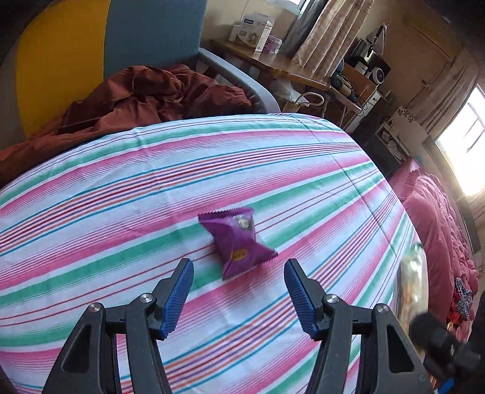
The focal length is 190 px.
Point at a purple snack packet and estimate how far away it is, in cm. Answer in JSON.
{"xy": [239, 242], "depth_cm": 14.5}
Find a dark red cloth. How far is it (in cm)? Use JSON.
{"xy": [145, 100], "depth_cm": 29.9}
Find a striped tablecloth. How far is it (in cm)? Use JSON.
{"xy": [121, 212], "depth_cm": 15.4}
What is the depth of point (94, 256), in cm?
12.4
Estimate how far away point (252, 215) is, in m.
0.168
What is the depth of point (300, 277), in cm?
9.3
